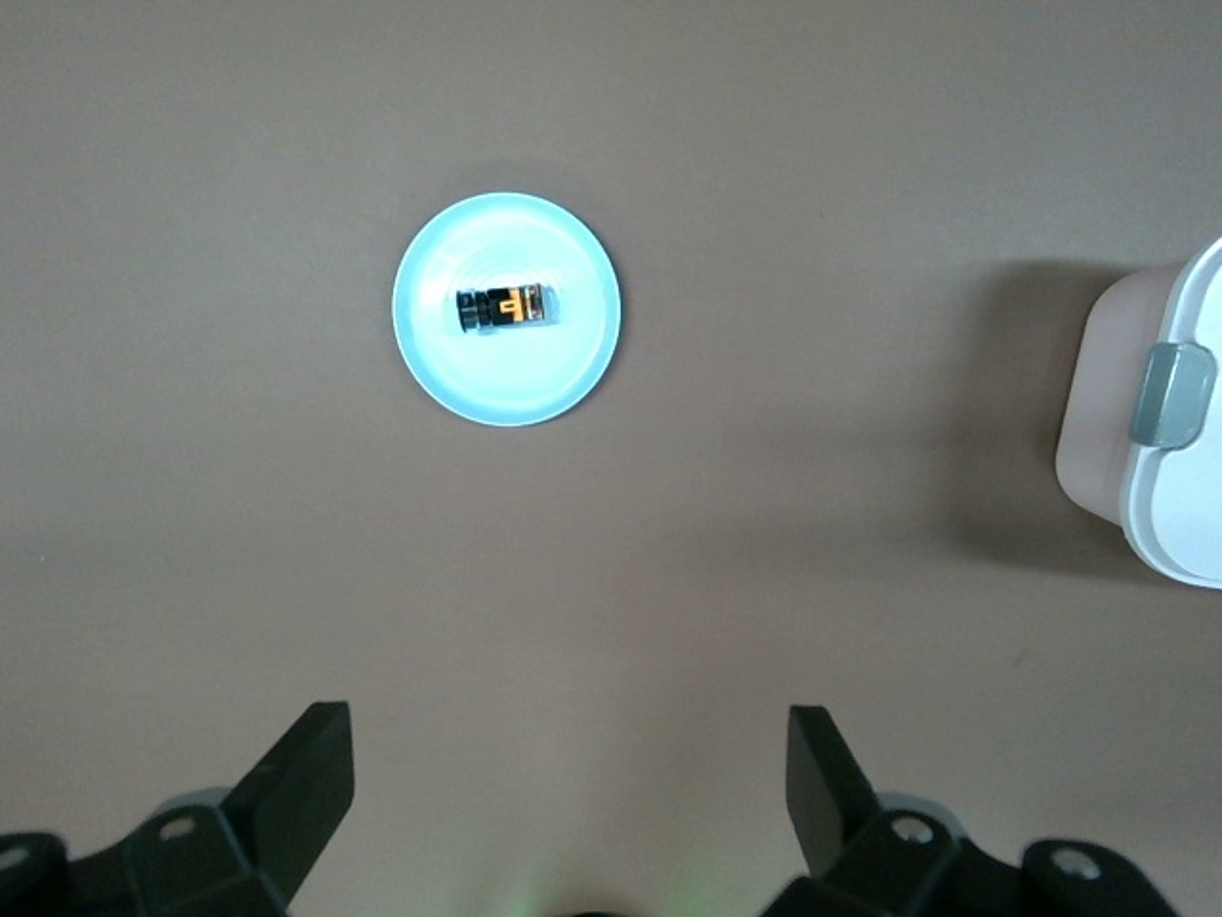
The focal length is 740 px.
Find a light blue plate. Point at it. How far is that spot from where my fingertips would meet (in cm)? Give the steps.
Where the fingertips would meet: pixel (570, 746), depth ≈ 16.4 cm
Light blue plate: pixel (510, 373), depth ≈ 61.9 cm
Forward = object depth - fingertip depth = 61.9 - 16.4 = 45.5 cm
Right of the fingertips ≈ -7.8 cm
Down from the fingertips ≈ -14.0 cm
Distance = sqrt(forward^2 + right^2 + down^2) = sqrt(45.5^2 + (-7.8)^2 + (-14.0)^2) = 48.2 cm
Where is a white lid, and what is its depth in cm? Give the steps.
Location: (1173, 486)
Edges: (1171, 293), (1171, 575)
Apparent span = 575 - 293 = 282 px
Real span ≈ 18.3 cm
Depth = focal length * real span / apparent span = 740 * 18.3 / 282 = 48.0 cm
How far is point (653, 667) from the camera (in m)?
0.664
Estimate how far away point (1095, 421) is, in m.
0.550
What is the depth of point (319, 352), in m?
0.625
